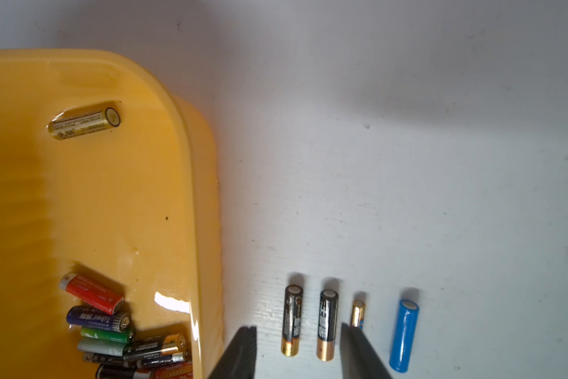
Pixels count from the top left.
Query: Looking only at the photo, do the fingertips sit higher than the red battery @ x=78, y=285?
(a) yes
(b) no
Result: (b) no
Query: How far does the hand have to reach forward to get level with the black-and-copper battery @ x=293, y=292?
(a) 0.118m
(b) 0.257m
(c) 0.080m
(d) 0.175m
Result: (c) 0.080m
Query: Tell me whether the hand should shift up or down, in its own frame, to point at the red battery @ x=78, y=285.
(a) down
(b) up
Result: (a) down
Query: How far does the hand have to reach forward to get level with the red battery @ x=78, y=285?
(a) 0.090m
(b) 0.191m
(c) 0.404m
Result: (a) 0.090m
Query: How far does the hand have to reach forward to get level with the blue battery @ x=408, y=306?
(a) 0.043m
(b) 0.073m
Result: (b) 0.073m
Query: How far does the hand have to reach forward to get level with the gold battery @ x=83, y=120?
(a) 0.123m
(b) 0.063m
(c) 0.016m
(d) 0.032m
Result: (a) 0.123m
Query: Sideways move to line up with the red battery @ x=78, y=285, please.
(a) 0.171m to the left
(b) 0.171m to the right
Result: (a) 0.171m to the left
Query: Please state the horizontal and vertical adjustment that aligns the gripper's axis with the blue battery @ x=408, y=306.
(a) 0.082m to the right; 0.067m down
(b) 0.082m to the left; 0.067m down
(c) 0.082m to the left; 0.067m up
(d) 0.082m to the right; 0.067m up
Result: (a) 0.082m to the right; 0.067m down
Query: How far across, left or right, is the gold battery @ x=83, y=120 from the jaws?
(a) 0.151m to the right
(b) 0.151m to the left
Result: (b) 0.151m to the left
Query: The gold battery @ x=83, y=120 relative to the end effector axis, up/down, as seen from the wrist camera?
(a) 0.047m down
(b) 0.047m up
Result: (b) 0.047m up
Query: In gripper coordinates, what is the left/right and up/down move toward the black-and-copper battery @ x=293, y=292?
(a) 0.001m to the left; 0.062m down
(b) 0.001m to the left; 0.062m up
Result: (a) 0.001m to the left; 0.062m down
